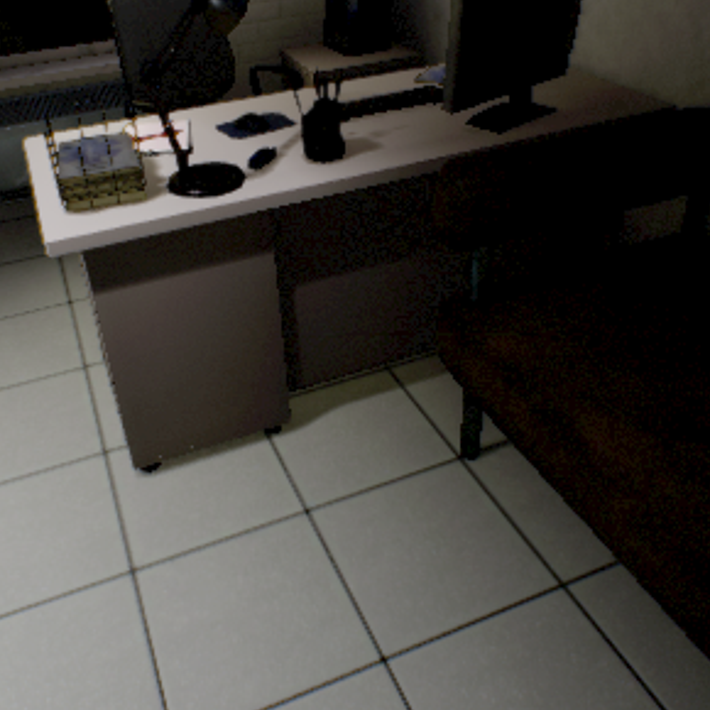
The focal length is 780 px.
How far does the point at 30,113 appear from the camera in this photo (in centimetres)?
361

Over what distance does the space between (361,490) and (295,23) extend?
2727mm

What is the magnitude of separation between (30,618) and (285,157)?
54.8 inches

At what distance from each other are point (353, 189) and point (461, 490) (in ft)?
3.04

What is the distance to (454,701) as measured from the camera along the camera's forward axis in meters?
1.85

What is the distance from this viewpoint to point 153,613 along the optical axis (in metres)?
2.04

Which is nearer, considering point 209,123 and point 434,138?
point 434,138

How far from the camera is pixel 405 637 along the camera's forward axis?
1.98m

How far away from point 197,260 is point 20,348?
4.22ft

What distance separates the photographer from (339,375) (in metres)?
2.57

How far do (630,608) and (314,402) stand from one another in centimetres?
114

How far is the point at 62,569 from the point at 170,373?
59 cm

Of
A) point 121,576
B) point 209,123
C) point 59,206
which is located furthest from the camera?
point 209,123

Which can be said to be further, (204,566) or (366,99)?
(366,99)

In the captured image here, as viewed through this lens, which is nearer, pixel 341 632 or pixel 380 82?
pixel 341 632

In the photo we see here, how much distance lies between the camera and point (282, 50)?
383cm

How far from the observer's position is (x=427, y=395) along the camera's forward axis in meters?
2.70

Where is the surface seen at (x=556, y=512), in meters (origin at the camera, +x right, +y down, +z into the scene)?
(0.56, 0.42, 2.28)

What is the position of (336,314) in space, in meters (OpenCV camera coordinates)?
(-0.06, -0.14, 2.43)

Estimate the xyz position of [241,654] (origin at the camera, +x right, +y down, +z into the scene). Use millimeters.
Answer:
(-277, 702, 1949)

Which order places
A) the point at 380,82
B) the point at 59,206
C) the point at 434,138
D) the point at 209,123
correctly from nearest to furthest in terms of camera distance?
the point at 59,206 → the point at 434,138 → the point at 209,123 → the point at 380,82

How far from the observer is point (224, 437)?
2.45 meters

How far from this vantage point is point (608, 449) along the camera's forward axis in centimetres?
168
